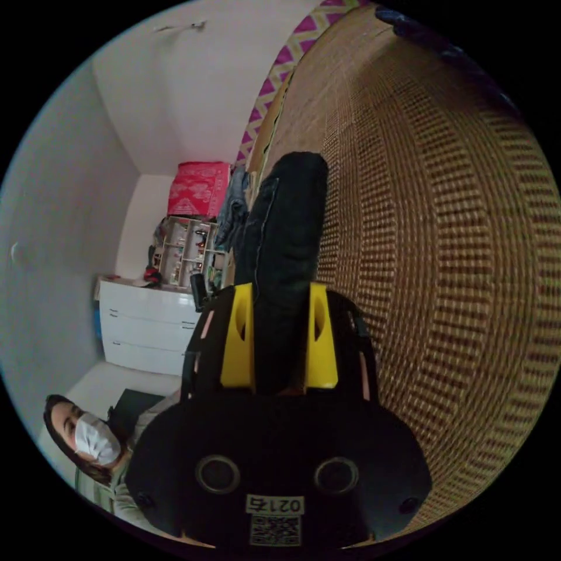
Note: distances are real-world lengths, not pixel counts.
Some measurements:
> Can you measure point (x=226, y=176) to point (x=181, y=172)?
0.86 metres
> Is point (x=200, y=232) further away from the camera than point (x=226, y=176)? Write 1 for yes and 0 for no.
1
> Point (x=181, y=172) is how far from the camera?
2.21 metres
